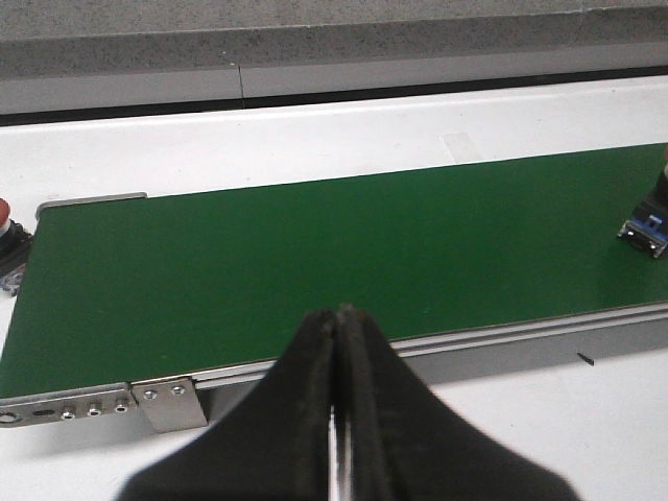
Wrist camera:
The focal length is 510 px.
Seen from the camera, the point at (299,374) lies at a depth of 8.5 centimeters.
From the viewpoint, the point at (22,257) is farther than the point at (580,320) by approximately 6.7 centimeters.
In this photo, of the point at (360,222) and the point at (458,334), the more distant one is the point at (360,222).
